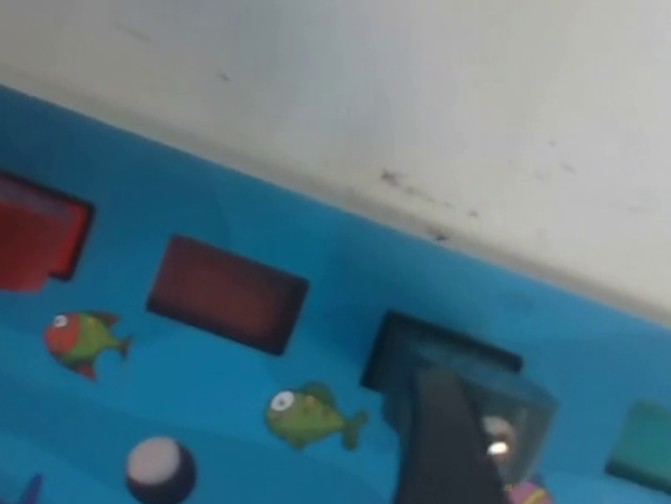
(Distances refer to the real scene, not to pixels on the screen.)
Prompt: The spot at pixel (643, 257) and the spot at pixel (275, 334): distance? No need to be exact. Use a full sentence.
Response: From the spot at pixel (643, 257) to the spot at pixel (275, 334) it is 3 inches.

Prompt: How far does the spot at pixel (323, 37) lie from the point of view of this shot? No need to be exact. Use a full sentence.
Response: The distance from the camera to the spot at pixel (323, 37) comes out to 7 inches.

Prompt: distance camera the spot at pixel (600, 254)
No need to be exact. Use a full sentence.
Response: The distance from the camera to the spot at pixel (600, 254) is 7 inches.

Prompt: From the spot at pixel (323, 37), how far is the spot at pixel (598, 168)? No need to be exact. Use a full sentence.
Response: From the spot at pixel (323, 37) to the spot at pixel (598, 168) it is 2 inches.

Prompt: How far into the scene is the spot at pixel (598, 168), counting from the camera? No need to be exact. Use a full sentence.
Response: The spot at pixel (598, 168) has a depth from the camera of 7 inches.

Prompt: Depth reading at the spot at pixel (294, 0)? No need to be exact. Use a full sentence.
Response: The range from the camera to the spot at pixel (294, 0) is 7 inches.

